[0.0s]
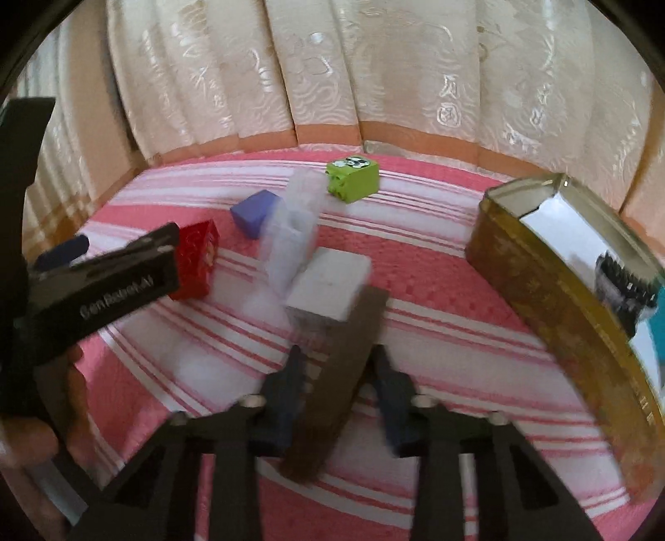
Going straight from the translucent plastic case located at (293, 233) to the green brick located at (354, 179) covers 12 centimetres.
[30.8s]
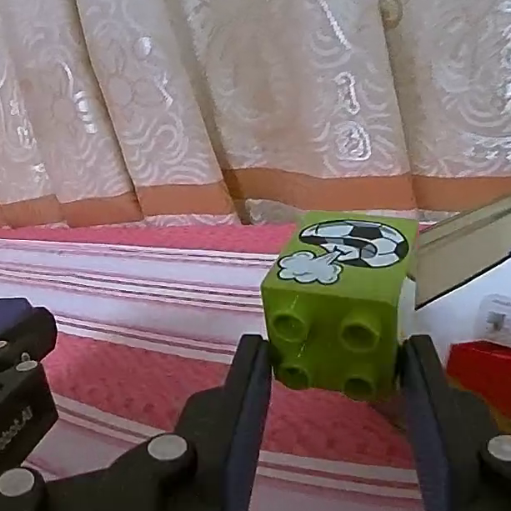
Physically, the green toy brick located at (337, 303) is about 5 centimetres in length.
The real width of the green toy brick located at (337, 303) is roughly 3 centimetres.
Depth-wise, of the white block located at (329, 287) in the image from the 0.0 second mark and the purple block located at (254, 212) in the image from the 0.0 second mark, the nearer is the white block.
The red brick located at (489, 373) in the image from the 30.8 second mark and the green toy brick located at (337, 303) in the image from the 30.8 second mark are 9 centimetres apart.
